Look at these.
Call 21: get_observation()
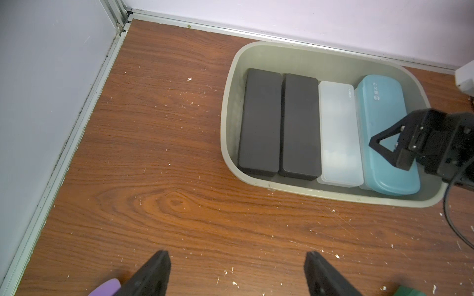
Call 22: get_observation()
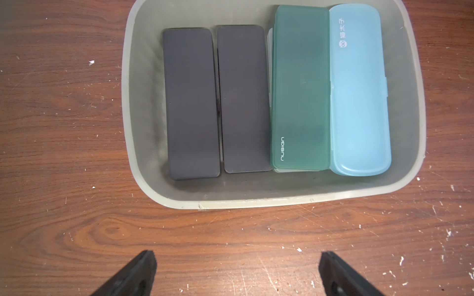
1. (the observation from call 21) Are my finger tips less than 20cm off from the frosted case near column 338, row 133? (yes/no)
No
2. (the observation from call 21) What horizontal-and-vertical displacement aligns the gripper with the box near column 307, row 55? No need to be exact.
You point straight at the box near column 307, row 55 after moving 14cm to the right and 11cm up.
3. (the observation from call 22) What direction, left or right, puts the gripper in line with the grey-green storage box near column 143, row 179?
Relative to the end effector, the grey-green storage box near column 143, row 179 falls on the left.
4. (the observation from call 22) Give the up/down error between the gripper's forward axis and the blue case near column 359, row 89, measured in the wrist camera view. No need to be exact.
Viewed through the wrist-mounted camera, the blue case near column 359, row 89 is displaced vertically from the gripper's boresight by 6cm up.
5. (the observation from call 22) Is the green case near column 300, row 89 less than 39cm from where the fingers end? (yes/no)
Yes
